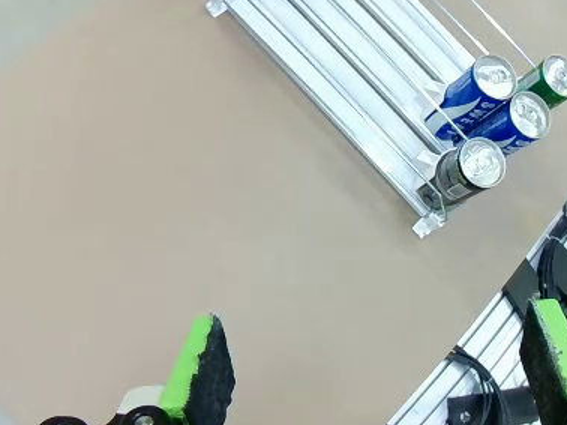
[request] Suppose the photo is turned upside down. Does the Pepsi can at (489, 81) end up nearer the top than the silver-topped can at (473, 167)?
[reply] No.
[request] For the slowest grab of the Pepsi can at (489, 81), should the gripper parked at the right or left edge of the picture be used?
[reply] Left.
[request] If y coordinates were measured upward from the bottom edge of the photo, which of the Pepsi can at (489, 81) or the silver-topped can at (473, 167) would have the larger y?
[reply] The Pepsi can.
